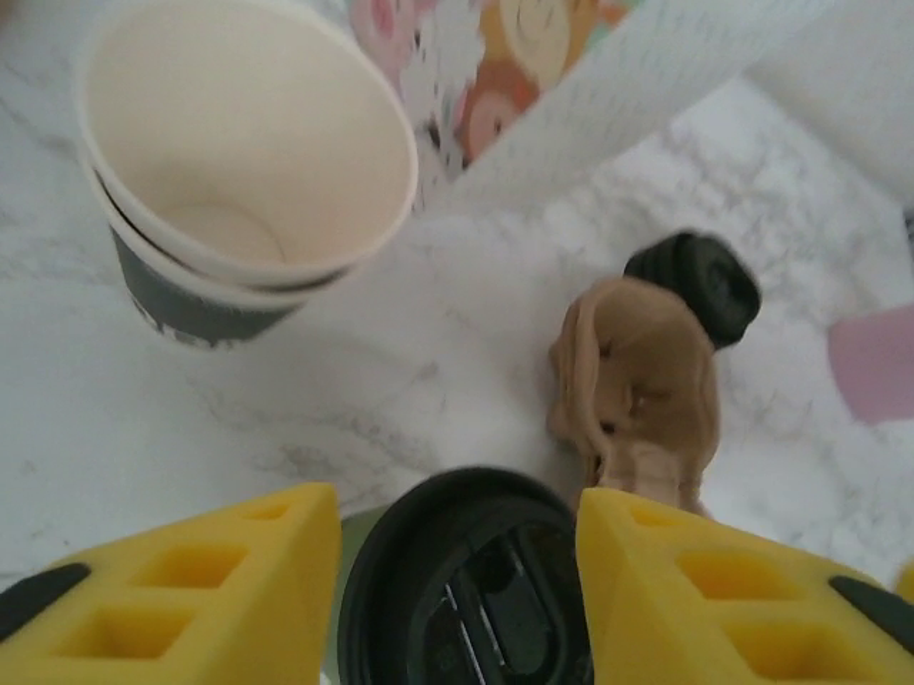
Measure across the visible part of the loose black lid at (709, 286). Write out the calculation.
Physical size ≈ 8.3 cm
Endpoints: (656, 243), (751, 320)
Apparent size = √((751 − 656)² + (320 − 243)²) = 122 px
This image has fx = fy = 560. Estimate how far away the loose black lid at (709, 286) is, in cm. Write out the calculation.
Depth = focal length × physical size ÷ apparent size = 560 × 8.3 ÷ 122 = 38.1 cm
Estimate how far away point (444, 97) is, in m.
0.278
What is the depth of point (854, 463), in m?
0.499
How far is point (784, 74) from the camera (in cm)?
60.4
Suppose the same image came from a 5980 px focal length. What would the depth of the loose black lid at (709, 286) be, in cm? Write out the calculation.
Depth = focal length × physical size ÷ apparent size = 5980 × 8.3 ÷ 122 = 406.8 cm
